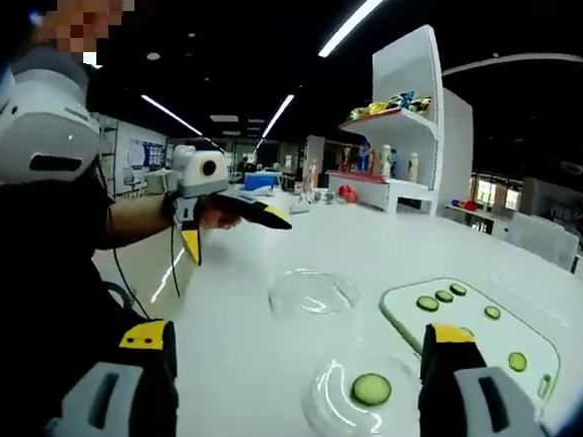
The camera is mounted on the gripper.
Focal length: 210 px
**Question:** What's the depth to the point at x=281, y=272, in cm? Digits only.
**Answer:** 32.5

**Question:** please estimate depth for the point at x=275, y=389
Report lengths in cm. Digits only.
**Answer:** 12.4

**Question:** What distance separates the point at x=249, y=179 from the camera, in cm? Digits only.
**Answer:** 132.3

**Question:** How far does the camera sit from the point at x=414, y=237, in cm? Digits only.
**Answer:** 57.4

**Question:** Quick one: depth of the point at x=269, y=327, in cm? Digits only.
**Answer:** 20.0

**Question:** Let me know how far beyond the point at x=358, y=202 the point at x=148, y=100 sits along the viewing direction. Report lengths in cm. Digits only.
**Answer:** 266.2

